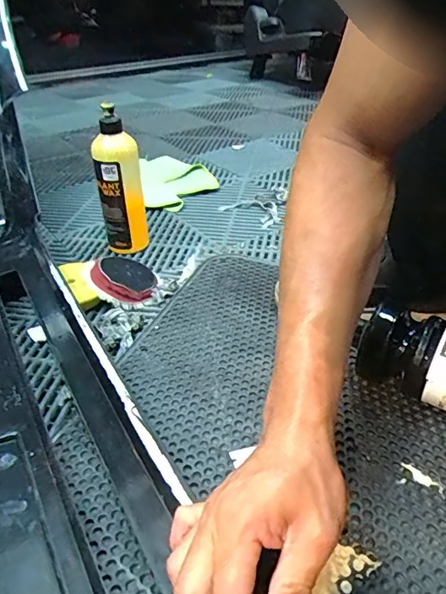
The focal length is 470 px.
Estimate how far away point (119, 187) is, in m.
0.657
